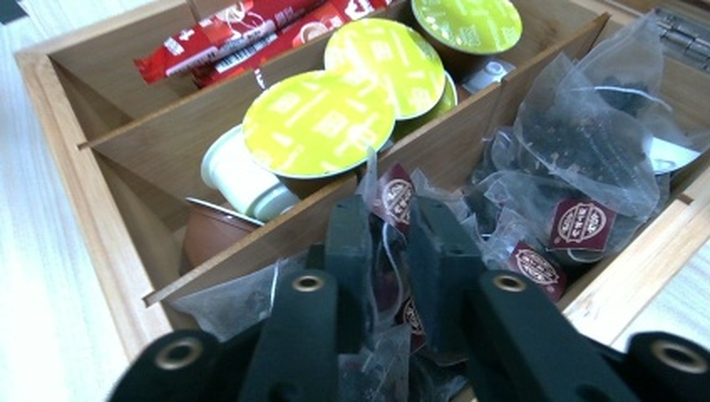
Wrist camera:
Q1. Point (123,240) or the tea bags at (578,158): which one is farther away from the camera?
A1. Farther: the tea bags at (578,158)

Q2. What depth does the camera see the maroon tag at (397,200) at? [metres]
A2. About 0.101 m from the camera.

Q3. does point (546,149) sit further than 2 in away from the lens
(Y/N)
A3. Y

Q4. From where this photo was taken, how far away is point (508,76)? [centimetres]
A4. Looks like 14.0 cm.

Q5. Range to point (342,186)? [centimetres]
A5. It's 11.4 cm away.

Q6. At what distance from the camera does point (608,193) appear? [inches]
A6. Around 4.7 in.

